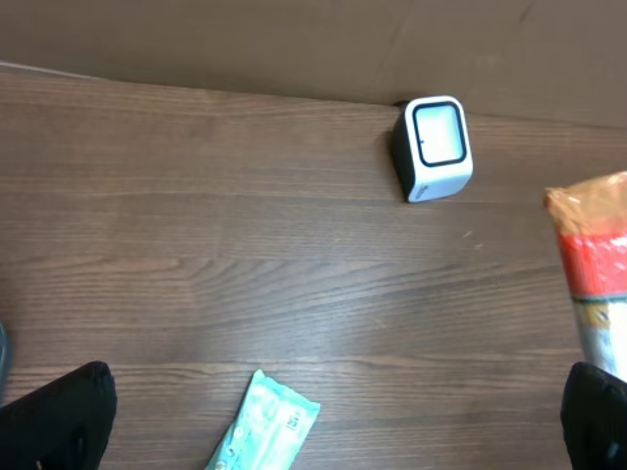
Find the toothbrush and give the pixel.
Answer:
not in this picture
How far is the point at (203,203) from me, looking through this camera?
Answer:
55.7 centimeters
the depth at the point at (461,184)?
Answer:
59.0 centimeters
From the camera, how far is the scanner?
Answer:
55.8 centimeters
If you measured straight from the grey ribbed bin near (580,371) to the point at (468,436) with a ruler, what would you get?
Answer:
no grey ribbed bin in view
